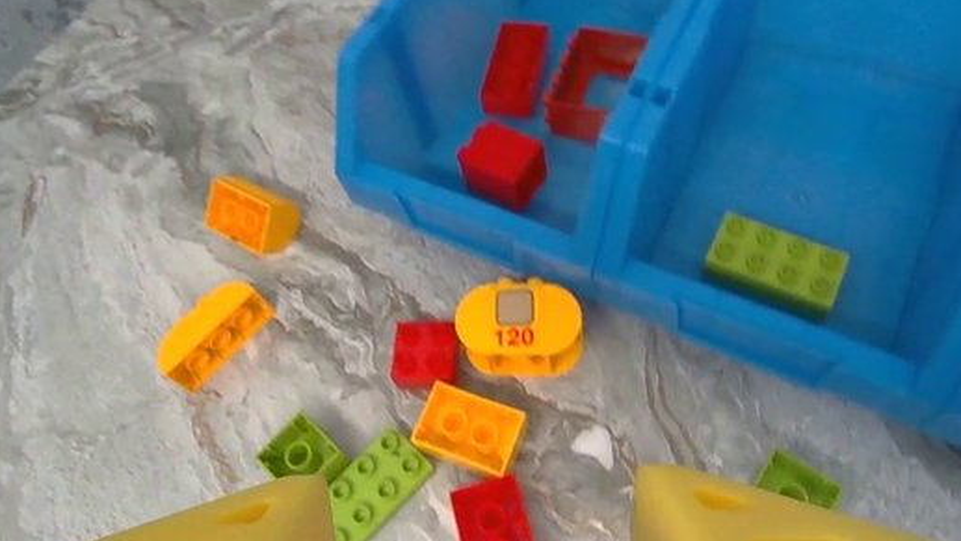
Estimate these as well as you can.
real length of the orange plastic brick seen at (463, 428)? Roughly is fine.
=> Based on the photo, the length of the orange plastic brick seen at (463, 428) is estimated at 5 centimeters.
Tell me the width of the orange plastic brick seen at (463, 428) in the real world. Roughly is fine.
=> The width of the orange plastic brick seen at (463, 428) is 3 centimeters.
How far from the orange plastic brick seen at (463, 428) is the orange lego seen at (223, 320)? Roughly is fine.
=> The actual distance between the orange lego seen at (223, 320) and the orange plastic brick seen at (463, 428) is close to 15 centimeters.
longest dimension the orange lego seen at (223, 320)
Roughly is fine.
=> The real-world length of the orange lego seen at (223, 320) comes to approximately 6 centimeters.
